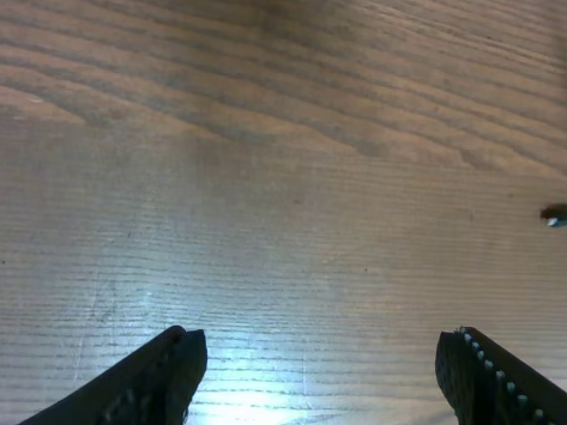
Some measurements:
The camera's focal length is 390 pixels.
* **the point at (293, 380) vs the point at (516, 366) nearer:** point at (516, 366)
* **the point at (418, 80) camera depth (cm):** 26
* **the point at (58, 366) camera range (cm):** 24
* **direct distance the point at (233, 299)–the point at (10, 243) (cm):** 12
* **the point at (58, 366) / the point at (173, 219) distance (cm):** 11
